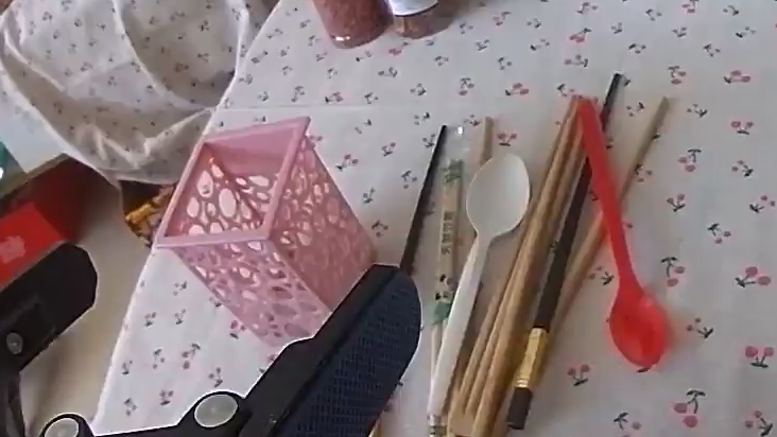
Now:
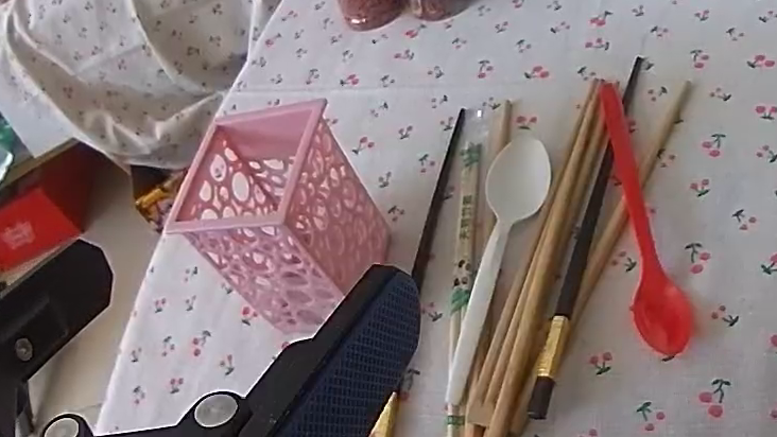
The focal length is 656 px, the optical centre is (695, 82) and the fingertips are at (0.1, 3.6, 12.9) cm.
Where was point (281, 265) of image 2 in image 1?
[267, 280]
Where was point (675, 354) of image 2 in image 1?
[651, 365]
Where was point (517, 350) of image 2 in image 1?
[497, 362]
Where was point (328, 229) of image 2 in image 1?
[312, 244]
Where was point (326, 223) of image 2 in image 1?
[310, 238]
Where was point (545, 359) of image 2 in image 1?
[523, 370]
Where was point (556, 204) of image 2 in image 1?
[535, 219]
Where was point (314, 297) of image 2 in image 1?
[300, 310]
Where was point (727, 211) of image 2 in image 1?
[702, 225]
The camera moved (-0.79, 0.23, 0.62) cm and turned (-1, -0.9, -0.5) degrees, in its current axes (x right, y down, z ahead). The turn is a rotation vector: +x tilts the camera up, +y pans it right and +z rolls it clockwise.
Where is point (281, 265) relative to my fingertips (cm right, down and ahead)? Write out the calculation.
Match in image 1: (267, 280)
Lens distortion: too large to triangulate
Estimated depth ~ 24.9 cm
Right of the camera ~ -19.0 cm
Down from the camera ~ 8.4 cm
Offset = (right, down, depth) - fingertips = (-19.0, 8.4, 24.9) - (0.1, 3.6, 12.9) = (-19.1, 4.8, 12.0) cm
Is that point where the fingertips would close? no
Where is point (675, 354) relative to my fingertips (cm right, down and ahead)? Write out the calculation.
Match in image 1: (651, 365)
Lens distortion: too large to triangulate
Estimated depth ~ 27.7 cm
Right of the camera ~ -0.9 cm
Down from the camera ~ 12.3 cm
Offset = (right, down, depth) - fingertips = (-0.9, 12.3, 27.7) - (0.1, 3.6, 12.9) = (-1.0, 8.7, 14.8) cm
Is that point where the fingertips would close? no
